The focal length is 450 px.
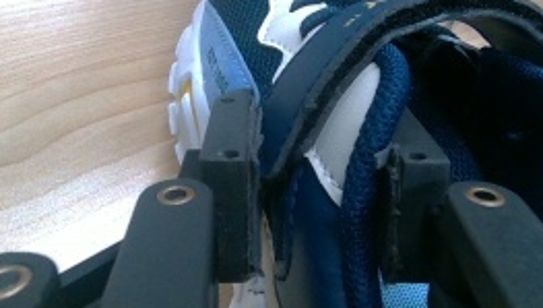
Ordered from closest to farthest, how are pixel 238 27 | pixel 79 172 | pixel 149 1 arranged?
1. pixel 238 27
2. pixel 79 172
3. pixel 149 1

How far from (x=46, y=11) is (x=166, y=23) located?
0.175 feet

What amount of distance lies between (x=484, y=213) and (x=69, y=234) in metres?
0.13

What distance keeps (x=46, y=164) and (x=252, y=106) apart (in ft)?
0.33

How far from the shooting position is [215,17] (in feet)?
0.48

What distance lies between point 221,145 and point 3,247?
0.339 ft

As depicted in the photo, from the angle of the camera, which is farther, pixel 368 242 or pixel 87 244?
pixel 87 244

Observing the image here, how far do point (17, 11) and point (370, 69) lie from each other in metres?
0.18

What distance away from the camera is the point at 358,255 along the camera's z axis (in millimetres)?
80

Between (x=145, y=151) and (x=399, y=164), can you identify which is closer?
(x=399, y=164)

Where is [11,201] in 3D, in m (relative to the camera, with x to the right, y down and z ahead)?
(-0.089, 0.016, 0.154)

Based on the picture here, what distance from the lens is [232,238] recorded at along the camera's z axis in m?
0.08

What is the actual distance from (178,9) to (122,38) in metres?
0.04

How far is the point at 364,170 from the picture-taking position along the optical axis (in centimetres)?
8.0

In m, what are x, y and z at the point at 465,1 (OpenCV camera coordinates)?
(0.039, -0.031, 0.088)

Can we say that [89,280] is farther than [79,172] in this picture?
No

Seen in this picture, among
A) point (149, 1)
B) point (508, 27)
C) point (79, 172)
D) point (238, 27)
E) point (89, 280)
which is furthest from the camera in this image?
point (149, 1)

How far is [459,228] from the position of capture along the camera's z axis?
0.224 ft

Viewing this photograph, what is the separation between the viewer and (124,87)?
0.19 meters

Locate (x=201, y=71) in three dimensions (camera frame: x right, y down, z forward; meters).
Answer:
(-0.022, -0.026, 0.141)

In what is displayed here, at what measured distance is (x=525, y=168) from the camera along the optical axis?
104mm

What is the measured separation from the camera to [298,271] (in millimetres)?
86

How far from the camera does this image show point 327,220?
3.21 inches
